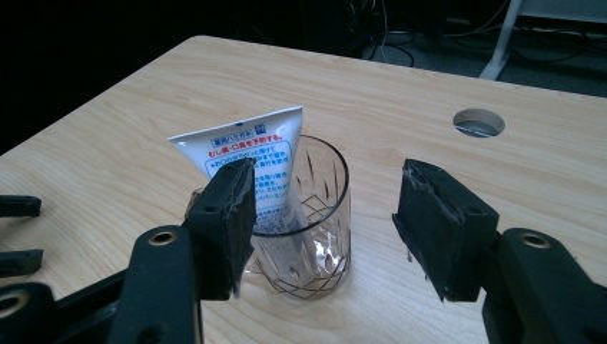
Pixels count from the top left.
The depth of pixel (x=402, y=35) is 179.5 centimeters.
Along the camera's viewing axis, pixel (x=70, y=214) is 33.6 centimeters out.
Between pixel (x=221, y=184) and pixel (x=80, y=154), the lens is nearest to pixel (x=221, y=184).
Measured from the camera, pixel (x=324, y=138) is 35.1 centimeters away.
